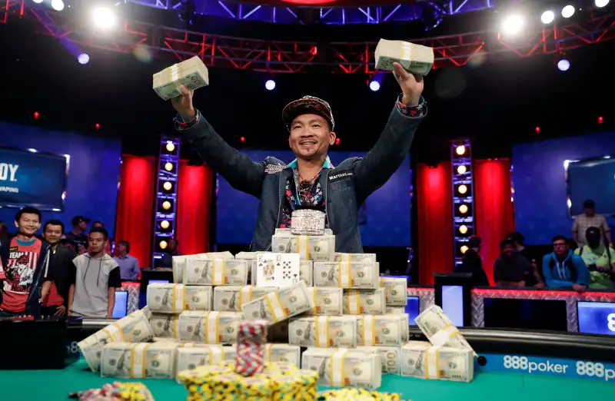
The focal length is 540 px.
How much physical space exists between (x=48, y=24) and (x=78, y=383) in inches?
306

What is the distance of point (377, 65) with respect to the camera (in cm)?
243

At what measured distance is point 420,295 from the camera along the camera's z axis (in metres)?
6.44

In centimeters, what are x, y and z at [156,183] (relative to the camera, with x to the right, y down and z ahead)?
(-304, -33, 1077)

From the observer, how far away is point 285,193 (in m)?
2.79

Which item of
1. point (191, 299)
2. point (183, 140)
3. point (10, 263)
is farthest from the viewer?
point (183, 140)

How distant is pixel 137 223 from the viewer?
11.1 metres

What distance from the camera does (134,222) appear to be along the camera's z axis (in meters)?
11.1

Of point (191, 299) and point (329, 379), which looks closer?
point (329, 379)

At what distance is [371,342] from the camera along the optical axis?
2.26 meters

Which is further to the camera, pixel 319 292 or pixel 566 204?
pixel 566 204

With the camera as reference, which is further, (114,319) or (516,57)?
(516,57)

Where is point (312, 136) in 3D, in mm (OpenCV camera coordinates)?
(26, -332, 2771)

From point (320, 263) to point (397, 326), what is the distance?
0.44 meters

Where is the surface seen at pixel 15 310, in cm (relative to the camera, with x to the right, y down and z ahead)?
(-228, 86, 419)

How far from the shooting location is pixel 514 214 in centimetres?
1053

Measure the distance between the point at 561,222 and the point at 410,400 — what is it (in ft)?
30.1

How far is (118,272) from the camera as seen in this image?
516cm

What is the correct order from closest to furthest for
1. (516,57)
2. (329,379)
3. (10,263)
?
(329,379), (10,263), (516,57)

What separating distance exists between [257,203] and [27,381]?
362 inches

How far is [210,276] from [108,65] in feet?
27.5

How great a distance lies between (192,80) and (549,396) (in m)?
2.01

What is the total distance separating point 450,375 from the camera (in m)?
2.14
